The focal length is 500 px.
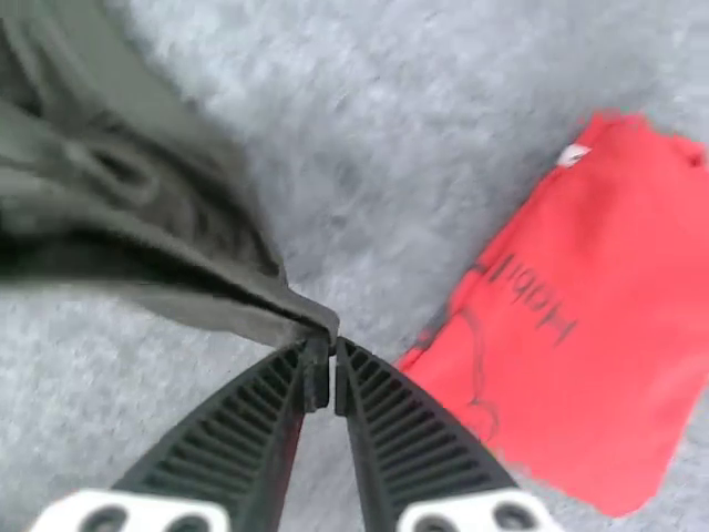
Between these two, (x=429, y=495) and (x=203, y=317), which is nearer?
(x=429, y=495)

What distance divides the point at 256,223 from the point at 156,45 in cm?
8.6

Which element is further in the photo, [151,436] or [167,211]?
[151,436]

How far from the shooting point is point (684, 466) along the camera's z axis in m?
0.299

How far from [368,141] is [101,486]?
0.213 m

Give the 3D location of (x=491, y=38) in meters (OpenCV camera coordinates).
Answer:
(0.059, -0.107, 0.235)

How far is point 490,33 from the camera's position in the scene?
235 mm

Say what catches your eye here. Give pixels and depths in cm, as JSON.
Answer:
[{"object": "red shirt", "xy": [576, 321], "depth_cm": 25.4}]

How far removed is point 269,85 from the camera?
225 mm

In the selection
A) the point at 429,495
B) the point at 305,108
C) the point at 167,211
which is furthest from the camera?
the point at 305,108

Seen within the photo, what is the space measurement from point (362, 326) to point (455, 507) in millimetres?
179

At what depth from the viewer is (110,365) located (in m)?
0.237

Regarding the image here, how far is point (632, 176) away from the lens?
0.223m

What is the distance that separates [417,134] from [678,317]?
16.0 centimetres

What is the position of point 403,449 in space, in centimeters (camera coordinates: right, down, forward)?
(0.7, 3.4, 9.2)

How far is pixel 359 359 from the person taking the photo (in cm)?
12.7

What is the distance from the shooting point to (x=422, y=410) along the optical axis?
10.2 centimetres

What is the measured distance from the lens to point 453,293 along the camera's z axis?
0.249 m
